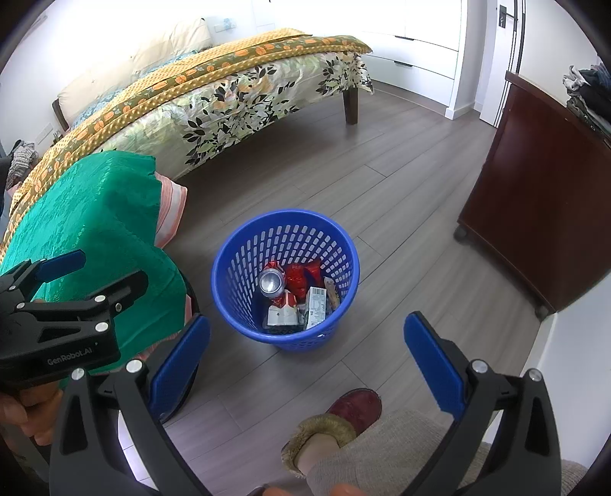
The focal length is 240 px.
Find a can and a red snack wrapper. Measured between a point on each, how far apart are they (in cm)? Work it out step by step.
Can: at (270, 277), depth ≈ 51.9 cm
Red snack wrapper: at (296, 279), depth ≈ 55.5 cm
Difference in the image plane ≈ 5.6 cm
Depth difference = 55.5 - 51.9 = 3.6 cm
Total distance = √(difference in the image plane² + depth difference²) = √(5.6² + 3.6²) = 6.7 cm
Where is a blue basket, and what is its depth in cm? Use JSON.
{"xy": [287, 236], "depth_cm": 50.4}
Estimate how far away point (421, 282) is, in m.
0.61
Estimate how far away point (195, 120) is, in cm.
59.9
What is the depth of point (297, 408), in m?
0.47
